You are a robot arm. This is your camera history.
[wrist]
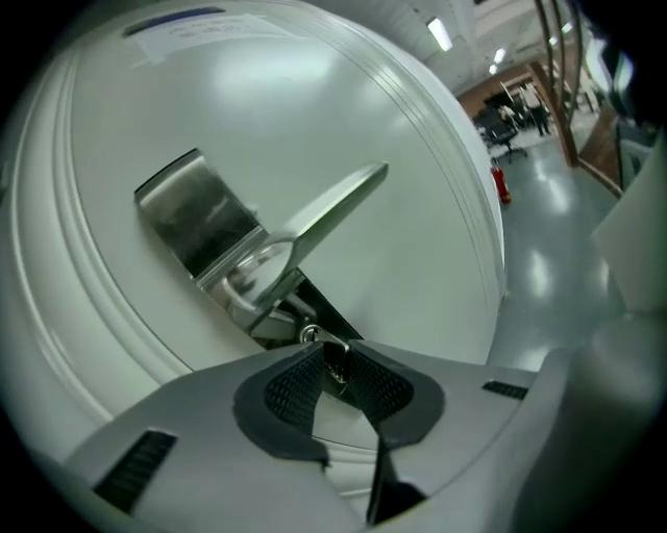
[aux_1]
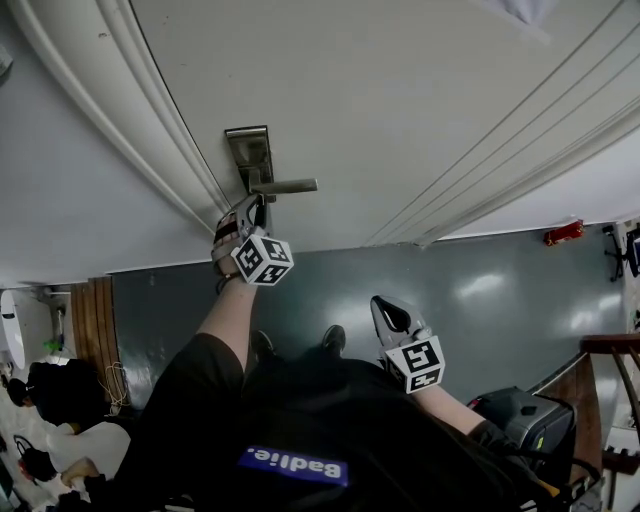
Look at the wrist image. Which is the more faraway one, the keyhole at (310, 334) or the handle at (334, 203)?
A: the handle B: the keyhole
B
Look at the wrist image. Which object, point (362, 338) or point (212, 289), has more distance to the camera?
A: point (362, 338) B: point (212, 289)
A
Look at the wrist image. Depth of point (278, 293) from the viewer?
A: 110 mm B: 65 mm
A
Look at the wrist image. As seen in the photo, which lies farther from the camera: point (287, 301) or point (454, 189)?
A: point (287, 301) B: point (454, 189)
B
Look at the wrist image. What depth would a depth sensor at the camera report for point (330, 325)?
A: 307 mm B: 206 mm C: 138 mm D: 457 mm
C
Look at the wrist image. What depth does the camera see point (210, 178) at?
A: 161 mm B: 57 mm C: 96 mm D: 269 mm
C
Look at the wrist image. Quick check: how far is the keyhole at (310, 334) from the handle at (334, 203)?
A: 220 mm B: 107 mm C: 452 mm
B
